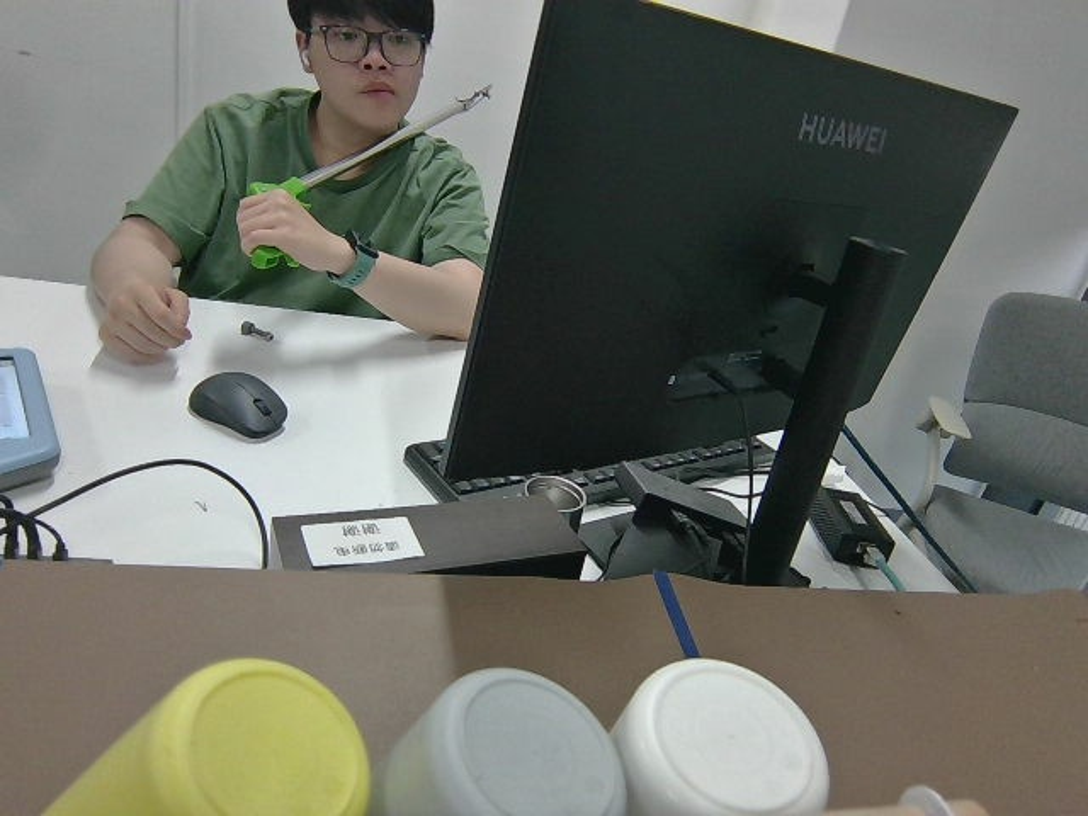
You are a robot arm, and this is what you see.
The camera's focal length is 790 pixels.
Q1. The mouse doesn't move. Which way, right or left, does the cup need to travel in the image to reach it?
A1. left

Q2. In the photo, does the small white label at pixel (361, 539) lie right or left of the cup?
A2. left

Q3. In the photo, compared with the small white label, is the mouse down or up?
A3. up

